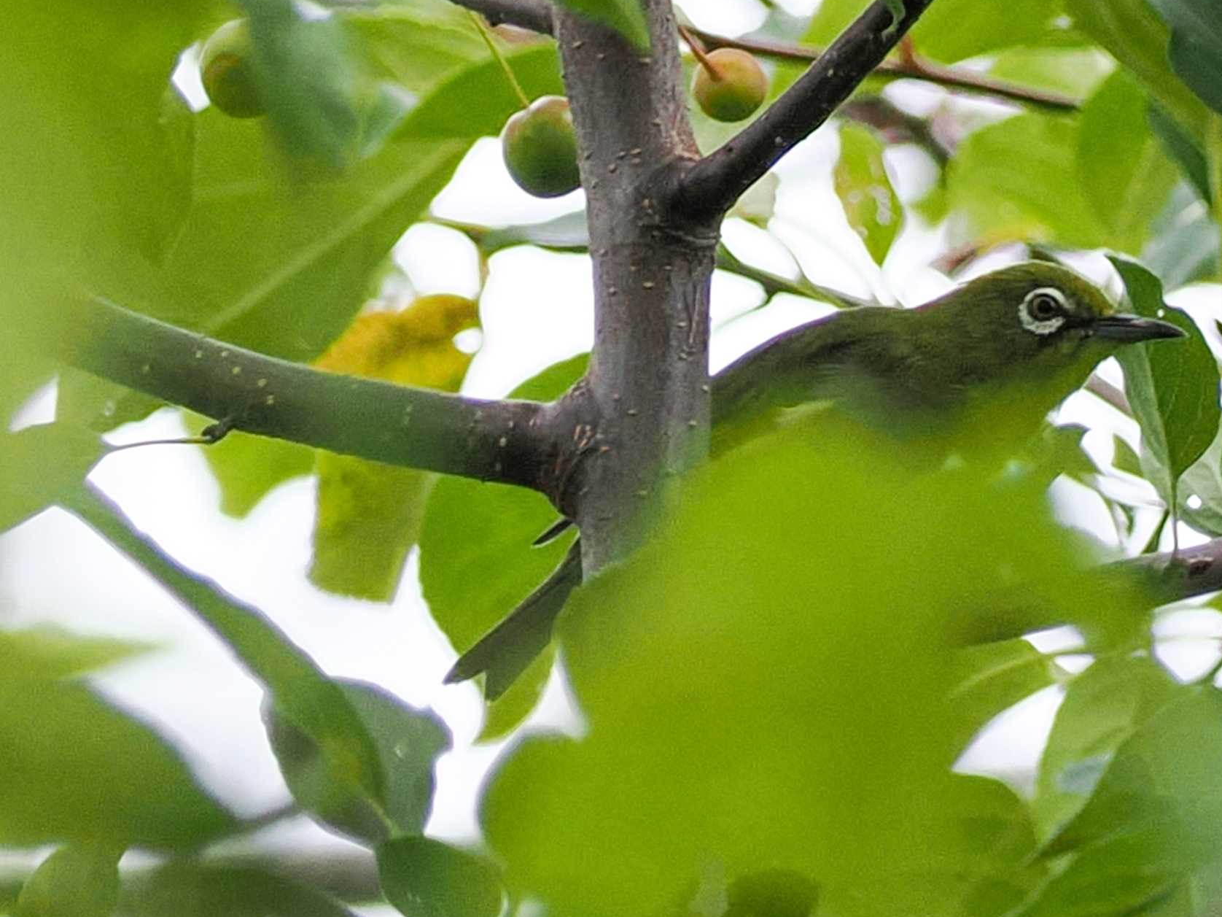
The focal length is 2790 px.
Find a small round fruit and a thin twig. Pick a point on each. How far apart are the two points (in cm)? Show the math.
Small round fruit: at (542, 147), depth ~ 42.9 cm
Thin twig: at (904, 70), depth ~ 48.4 cm
Difference across the image ~ 6.2 cm
Depth difference = 48.4 - 42.9 = 5.5 cm
Straight-line distance = sqrt(difference across the image**2 + depth difference**2) = sqrt(6.2**2 + 5.5**2) = 8.3 cm
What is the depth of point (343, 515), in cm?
48.0
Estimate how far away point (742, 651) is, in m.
0.191
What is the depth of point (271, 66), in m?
0.237
